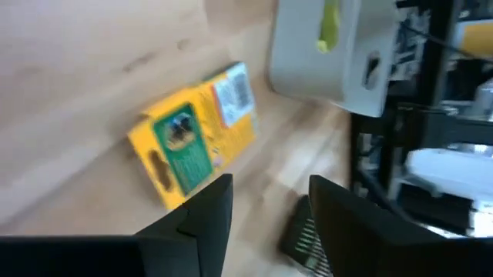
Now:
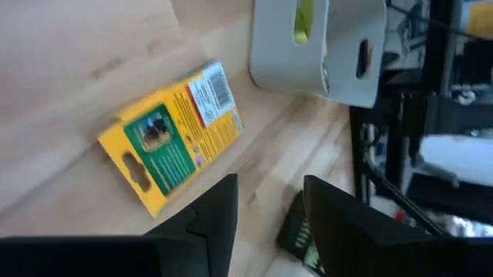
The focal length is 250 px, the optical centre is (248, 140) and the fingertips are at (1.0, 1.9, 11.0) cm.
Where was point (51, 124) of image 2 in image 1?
[82, 117]
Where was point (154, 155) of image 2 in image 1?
[177, 155]
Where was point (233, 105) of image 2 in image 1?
[252, 107]
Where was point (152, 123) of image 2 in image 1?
[180, 122]
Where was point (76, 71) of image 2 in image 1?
[108, 65]
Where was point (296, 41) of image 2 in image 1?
[320, 49]
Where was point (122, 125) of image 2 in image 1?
[151, 122]
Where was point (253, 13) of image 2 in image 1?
[274, 17]
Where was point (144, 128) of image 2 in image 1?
[171, 126]
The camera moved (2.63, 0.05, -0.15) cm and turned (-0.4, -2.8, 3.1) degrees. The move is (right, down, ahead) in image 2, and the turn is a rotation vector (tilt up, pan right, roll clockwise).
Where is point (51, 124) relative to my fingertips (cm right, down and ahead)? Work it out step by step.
In image 1: (82, 117)
Lens distortion: small
With the camera's turn undone = (82, 117) rotated by (0.4, 2.8, -3.1) degrees = (98, 124)
Disparity in x = 98 - 51 = 47 px
Pixels from centre = 98 - 248 = -150 px
Depth = (focal length × move right - pixels from centre × move ahead) / disparity = (250 × 2.63 - (-150) × (-0.15)) / 47 = (657.5 - 22.5) / 47 = 635 / 47 = 13.5 cm
Right of the camera ≈ -10.8 cm
Down from the camera ≈ -0.9 cm
Offset = (right, down, depth) - fingertips = (-10.8, -0.9, 13.5) - (1.0, 1.9, 11.0) = (-11.8, -2.8, 2.5) cm
Is that point where the fingertips would close? no
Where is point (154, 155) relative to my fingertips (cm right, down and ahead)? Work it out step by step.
In image 1: (177, 155)
Lens distortion: small
With the camera's turn undone = (177, 155) rotated by (0.4, 2.8, -3.1) degrees = (191, 157)
Disparity in x = 191 - 154 = 37 px
Pixels from centre = 191 - 248 = -57 px
Depth = (focal length × move right - pixels from centre × move ahead) / disparity = (250 × 2.63 - (-57) × (-0.15)) / 37 = (657.5 - 8.55) / 37 = 648.95 / 37 = 17.5 cm
Right of the camera = (x - centre x) × depth / focal length = (154 - 248) × 17.5 / 250 = -6.6 cm
Down from the camera = (y - centre y) × depth / focal length = (155 - 140) × 17.5 / 250 = 1.1 cm
Offset = (right, down, depth) - fingertips = (-6.6, 1.1, 17.5) - (1.0, 1.9, 11.0) = (-7.6, -0.8, 6.5) cm
Is that point where the fingertips would close? no
